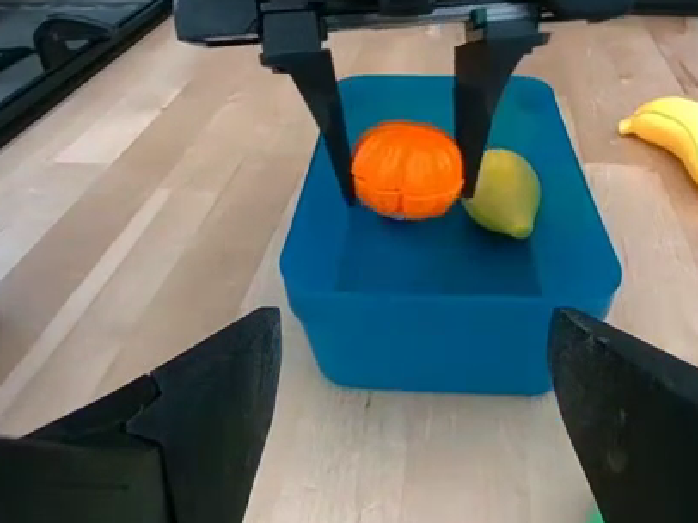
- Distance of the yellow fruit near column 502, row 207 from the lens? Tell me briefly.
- Depth: 11.6 inches.
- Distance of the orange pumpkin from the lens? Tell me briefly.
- Depth: 9.5 inches.
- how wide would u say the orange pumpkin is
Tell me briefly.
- Roughly 1.9 inches.
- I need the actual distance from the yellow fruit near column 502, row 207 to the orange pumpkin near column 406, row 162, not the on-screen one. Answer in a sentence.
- The distance is about 3.1 inches.
